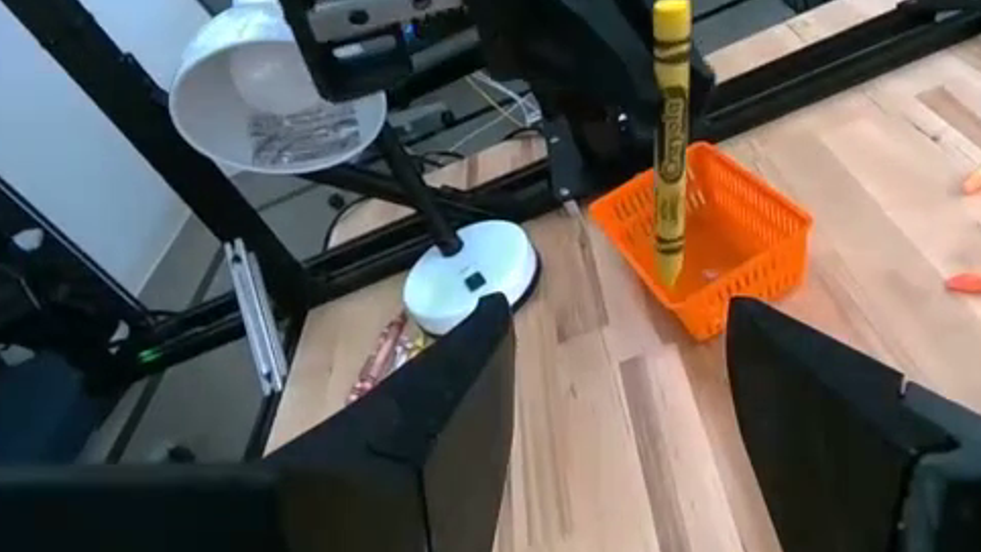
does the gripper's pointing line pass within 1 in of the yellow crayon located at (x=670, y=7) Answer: no
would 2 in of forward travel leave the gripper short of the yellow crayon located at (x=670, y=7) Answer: yes
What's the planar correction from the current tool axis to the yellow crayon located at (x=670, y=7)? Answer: right: 0.5 in, then up: 1.8 in
